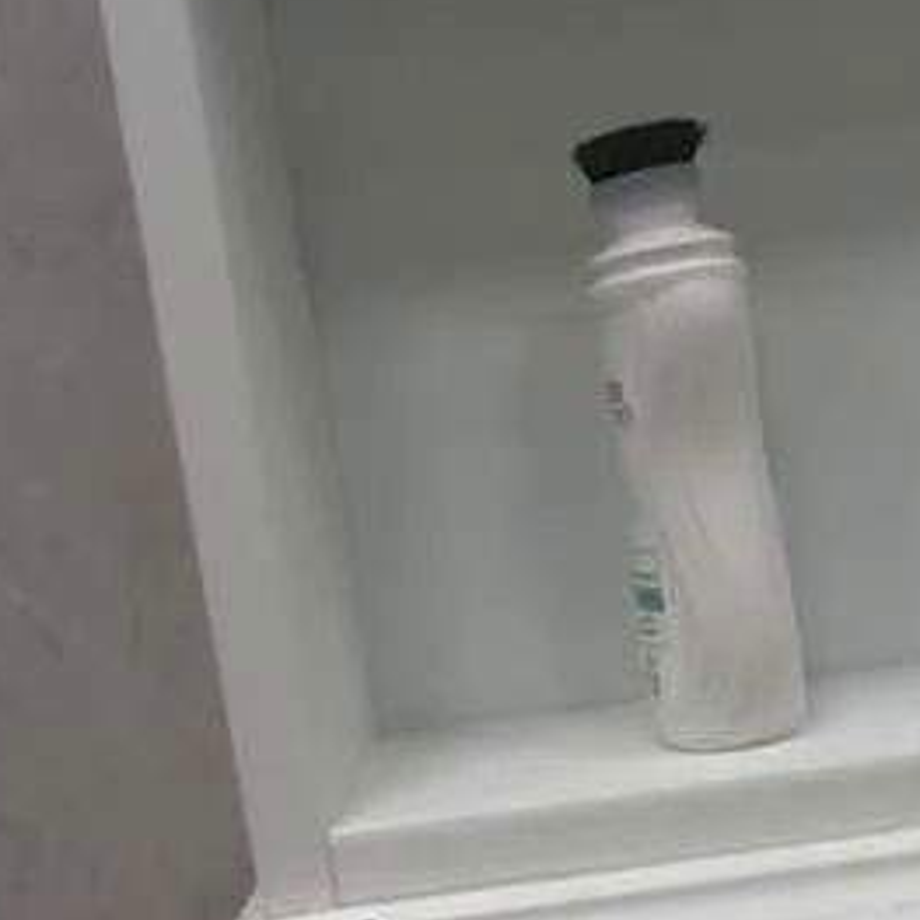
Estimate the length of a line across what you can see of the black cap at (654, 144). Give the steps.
Actual size ≈ 3.0 cm
Endpoints: (579, 161), (705, 133)
Size in pixels = √((705 − 579)² + (161 − 133)²) = 129 px
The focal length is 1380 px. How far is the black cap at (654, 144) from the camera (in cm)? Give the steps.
Distance = focal length × actual size / size in pixels = 1380 × 3.0 / 129 = 32.1 cm
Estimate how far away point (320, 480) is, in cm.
35.8
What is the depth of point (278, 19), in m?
0.367
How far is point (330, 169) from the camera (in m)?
0.376
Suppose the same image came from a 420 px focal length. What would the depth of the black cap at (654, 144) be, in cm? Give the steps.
Distance = focal length × actual size / size in pixels = 420 × 3.0 / 129 = 9.8 cm
